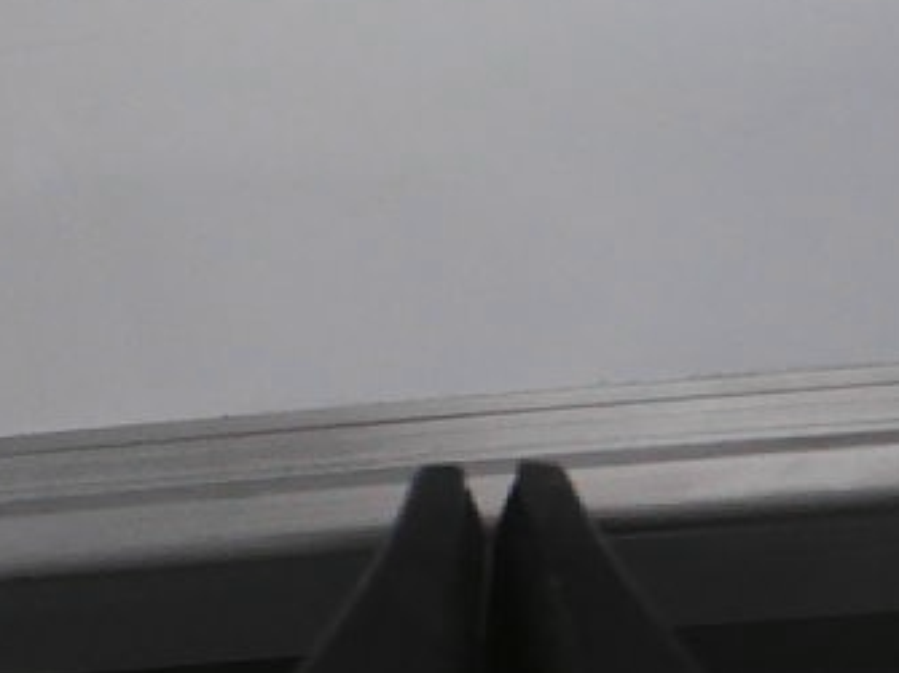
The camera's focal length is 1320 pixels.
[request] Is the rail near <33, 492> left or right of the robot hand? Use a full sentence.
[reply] Compared with the jaws, the rail near <33, 492> is off to the left.
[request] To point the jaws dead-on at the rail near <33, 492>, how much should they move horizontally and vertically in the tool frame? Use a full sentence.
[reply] In the gripper's frame, pointing the fingers straight at the rail near <33, 492> calls for a shift of 61 mm to the left and 32 mm down.
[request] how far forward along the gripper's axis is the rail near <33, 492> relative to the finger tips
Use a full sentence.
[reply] Along where the gripper points, the separation between its tips and the rail near <33, 492> is 60 mm.
